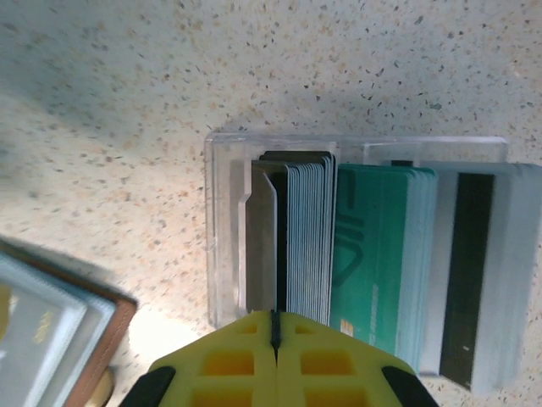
> depth from camera for point [404, 346]
1: 12.8 centimetres 2: 3.4 centimetres 3: 6.6 centimetres 4: 24.9 centimetres
1: 12.8 centimetres
> Find the real distance, not the image one, between the speckled tabletop @ [127, 102] and the credit cards @ [373, 246].
1: 13.4 centimetres 2: 9.4 centimetres
1: 13.4 centimetres
> Tell me whether the credit cards @ [373, 246] is closer to the camera than point [439, 26].
1: Yes 2: No
1: Yes
> Straight-line distance, point [404, 346] to point [429, 225]?
1: 4.8 centimetres 2: 2.5 centimetres
1: 4.8 centimetres
